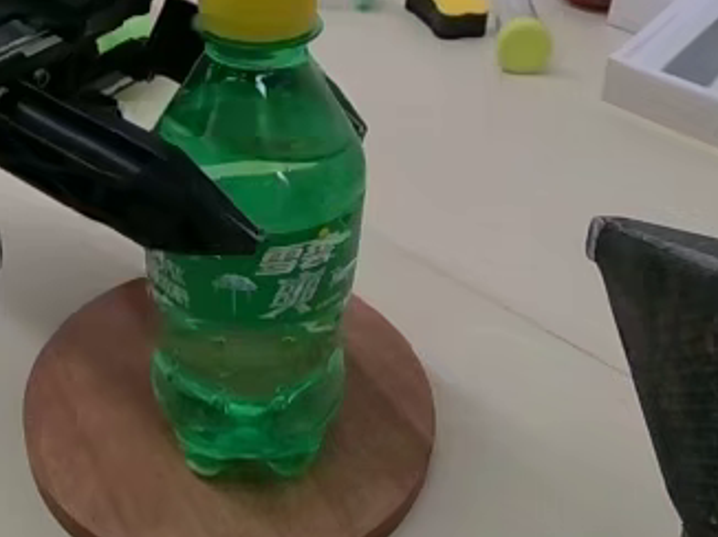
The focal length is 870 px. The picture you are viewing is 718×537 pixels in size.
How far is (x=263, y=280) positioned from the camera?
228mm

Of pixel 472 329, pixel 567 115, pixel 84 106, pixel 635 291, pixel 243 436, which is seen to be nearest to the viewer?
pixel 635 291

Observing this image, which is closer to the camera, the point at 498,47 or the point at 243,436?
the point at 243,436

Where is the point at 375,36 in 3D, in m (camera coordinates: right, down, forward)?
(0.012, -0.158, 0.583)

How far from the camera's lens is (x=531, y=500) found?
11.74 inches

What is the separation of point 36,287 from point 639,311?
288 millimetres

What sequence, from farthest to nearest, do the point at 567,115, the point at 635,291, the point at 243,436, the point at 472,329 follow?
the point at 567,115 > the point at 472,329 > the point at 243,436 > the point at 635,291

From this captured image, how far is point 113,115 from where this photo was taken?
21.0 cm

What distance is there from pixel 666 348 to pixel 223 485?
202mm

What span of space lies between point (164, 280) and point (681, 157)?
346 millimetres

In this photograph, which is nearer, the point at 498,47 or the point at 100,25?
the point at 100,25

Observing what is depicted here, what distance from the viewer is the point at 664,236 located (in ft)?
0.324

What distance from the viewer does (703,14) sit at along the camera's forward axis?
526 millimetres

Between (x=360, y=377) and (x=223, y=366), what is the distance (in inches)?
2.87

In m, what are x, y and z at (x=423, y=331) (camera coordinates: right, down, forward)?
(0.024, 0.024, 0.350)

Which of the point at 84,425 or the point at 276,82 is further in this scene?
the point at 84,425

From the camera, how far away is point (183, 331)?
24.9cm

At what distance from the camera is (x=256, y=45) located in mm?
201

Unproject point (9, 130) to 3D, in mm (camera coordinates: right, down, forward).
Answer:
(-89, -35, 209)

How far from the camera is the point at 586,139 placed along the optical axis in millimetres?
495

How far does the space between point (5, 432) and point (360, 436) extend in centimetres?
11.9

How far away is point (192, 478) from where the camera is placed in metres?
0.273
